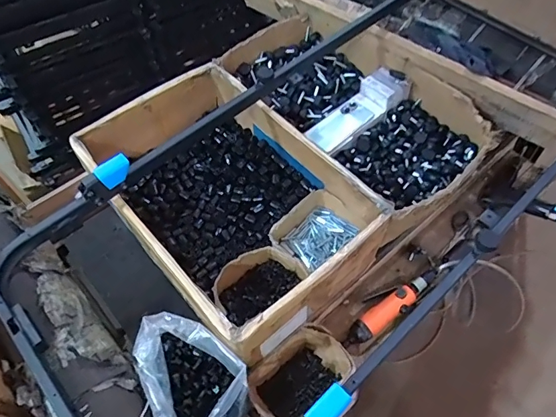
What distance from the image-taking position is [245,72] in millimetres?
1057

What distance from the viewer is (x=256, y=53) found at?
110.4cm

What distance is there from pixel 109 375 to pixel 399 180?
64.9 cm

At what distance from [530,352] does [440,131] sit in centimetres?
90.6

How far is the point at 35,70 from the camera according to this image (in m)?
1.916

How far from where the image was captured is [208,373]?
670 millimetres

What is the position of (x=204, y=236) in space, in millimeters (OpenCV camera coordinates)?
(-150, 58, 882)

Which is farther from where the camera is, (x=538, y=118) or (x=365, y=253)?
(x=538, y=118)

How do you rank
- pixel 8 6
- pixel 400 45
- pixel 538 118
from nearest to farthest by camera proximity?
1. pixel 538 118
2. pixel 400 45
3. pixel 8 6

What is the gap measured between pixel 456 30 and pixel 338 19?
27.5cm

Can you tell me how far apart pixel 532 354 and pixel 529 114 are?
909 millimetres

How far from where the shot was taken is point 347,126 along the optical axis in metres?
0.979

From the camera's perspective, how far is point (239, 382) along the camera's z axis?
0.621 metres

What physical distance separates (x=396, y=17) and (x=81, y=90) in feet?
5.007

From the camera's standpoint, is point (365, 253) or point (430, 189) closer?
point (365, 253)

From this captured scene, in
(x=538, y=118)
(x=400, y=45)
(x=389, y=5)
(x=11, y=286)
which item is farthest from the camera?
(x=389, y=5)

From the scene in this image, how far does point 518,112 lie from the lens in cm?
89.8

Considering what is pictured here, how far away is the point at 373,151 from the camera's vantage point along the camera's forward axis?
958mm

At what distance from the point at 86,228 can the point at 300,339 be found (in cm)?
53.1

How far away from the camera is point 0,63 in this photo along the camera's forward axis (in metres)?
1.340

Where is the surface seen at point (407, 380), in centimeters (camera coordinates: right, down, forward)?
(43.2, 57.4, 144.6)

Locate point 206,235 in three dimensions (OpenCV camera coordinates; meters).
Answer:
(-0.146, 0.055, 0.883)

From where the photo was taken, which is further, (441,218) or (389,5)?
(389,5)
